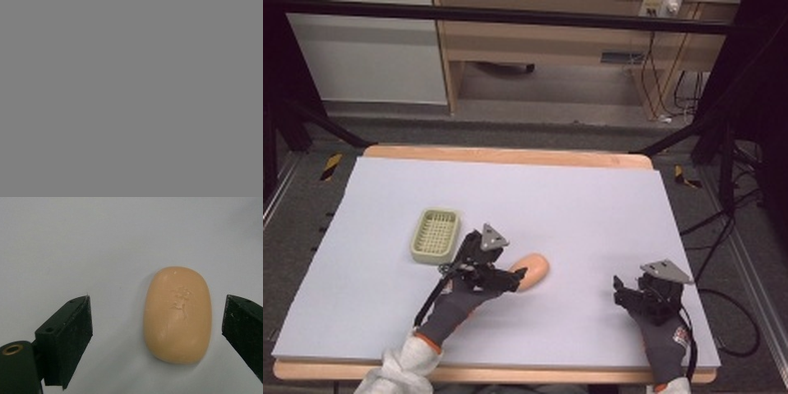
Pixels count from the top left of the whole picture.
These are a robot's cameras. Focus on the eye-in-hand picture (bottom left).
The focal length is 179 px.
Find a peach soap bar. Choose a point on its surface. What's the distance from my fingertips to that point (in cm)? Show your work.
Where the fingertips would meet: pixel (155, 305), depth ≈ 11.2 cm
Peach soap bar: pixel (177, 314), depth ≈ 14.1 cm
Ahead = object depth - fingertip depth = 14.1 - 11.2 = 2.9 cm
Right of the fingertips ≈ 2.1 cm
Down from the fingertips ≈ 0.9 cm
Total distance = sqrt(ahead^2 + right^2 + down^2) = sqrt(2.9^2 + 2.1^2 + 0.9^2) = 3.7 cm
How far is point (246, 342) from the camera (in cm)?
8.0
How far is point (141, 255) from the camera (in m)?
0.206
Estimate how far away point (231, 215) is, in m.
0.251
